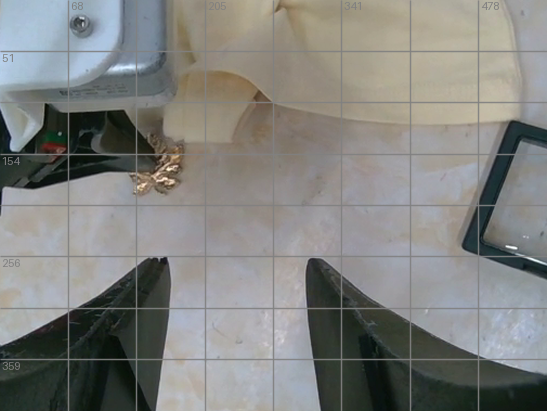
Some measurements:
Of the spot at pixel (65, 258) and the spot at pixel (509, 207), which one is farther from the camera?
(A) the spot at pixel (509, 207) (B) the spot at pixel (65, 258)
B
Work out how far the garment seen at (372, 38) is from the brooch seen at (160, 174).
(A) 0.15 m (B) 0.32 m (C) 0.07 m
A
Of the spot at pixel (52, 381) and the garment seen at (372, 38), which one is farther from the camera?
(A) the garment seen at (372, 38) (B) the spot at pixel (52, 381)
A
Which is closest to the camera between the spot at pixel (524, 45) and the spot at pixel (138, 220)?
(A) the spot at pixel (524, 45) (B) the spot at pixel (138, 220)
A
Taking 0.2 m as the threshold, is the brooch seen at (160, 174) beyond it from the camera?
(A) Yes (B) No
A
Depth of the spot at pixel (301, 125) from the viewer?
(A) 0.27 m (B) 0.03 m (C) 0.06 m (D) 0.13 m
A
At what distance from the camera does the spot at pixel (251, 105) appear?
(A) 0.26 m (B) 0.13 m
A
